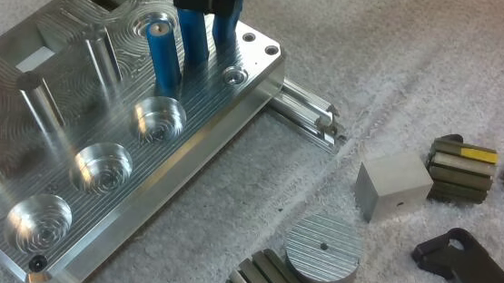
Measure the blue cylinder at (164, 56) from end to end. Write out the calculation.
Physical span ≈ 4.8 cm
Endpoints: (157, 20), (171, 88)
Span in pixels = √((171 − 157)² + (88 − 20)²) = 69 px
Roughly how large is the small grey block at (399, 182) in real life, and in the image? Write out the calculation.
Physical span ≈ 5.1 cm
Endpoints: (355, 194), (429, 175)
Span in pixels = √((429 − 355)² + (194 − 175)²) = 76 px
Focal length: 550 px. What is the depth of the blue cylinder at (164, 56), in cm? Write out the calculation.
Distance from the camera = focal length × physical span / span in pixels = 550 × 4.8 / 69 = 38.3 cm
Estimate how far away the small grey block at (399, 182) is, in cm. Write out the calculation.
Distance from the camera = focal length × physical span / span in pixels = 550 × 5.1 / 76 = 36.9 cm
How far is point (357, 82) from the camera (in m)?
0.46
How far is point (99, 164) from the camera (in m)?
0.36
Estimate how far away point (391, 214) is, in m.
0.38
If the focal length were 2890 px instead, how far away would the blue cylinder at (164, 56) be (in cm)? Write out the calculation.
Distance from the camera = focal length × physical span / span in pixels = 2890 × 4.8 / 69 = 201.0 cm
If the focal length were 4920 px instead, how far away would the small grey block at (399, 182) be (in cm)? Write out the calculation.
Distance from the camera = focal length × physical span / span in pixels = 4920 × 5.1 / 76 = 330.2 cm
